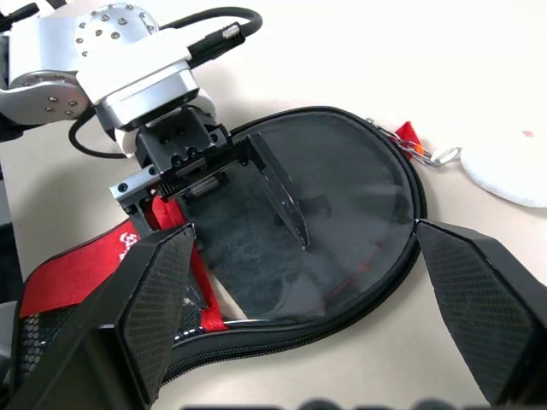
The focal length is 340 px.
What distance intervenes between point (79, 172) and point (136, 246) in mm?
270

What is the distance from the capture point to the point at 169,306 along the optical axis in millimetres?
81

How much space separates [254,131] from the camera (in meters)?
0.273

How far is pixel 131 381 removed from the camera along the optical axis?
63 mm

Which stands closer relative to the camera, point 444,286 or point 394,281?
point 444,286

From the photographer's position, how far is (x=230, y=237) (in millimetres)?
226

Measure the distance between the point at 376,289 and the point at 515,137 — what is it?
0.505 ft

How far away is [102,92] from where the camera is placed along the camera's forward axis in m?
0.149

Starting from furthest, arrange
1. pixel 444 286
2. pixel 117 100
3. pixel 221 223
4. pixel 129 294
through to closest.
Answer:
pixel 221 223
pixel 117 100
pixel 444 286
pixel 129 294

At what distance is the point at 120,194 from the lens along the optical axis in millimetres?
185

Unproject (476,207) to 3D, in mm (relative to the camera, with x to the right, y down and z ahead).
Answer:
(142, 1, 231)

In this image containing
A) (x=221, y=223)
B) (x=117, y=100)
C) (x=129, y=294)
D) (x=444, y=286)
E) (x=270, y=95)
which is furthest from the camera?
(x=270, y=95)

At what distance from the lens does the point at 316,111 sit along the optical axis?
0.269m

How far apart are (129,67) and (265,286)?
0.457 ft

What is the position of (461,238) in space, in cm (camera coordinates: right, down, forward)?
(4.6, 0.8, 8.1)

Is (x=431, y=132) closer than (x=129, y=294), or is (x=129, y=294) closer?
(x=129, y=294)

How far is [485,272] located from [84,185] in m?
0.312

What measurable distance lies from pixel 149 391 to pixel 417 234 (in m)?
0.085

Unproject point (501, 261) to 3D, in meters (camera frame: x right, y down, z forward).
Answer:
(0.049, 0.012, 0.071)

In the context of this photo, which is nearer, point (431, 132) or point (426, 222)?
point (426, 222)

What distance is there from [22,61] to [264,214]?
17.1cm

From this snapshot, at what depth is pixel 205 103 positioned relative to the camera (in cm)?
19.4

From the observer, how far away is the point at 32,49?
0.196 metres
